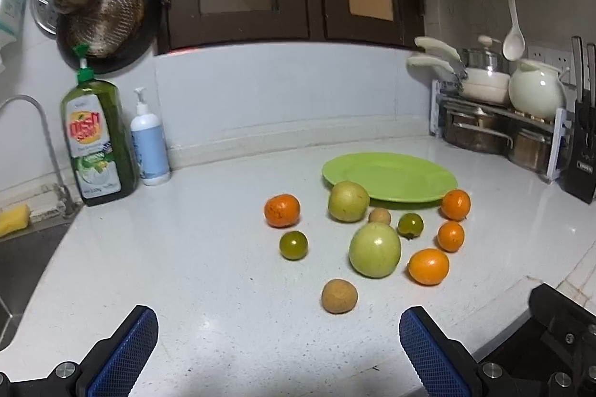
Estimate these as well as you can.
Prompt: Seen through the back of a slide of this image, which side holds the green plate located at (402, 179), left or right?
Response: left

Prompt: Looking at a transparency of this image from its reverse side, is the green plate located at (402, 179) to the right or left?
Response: left

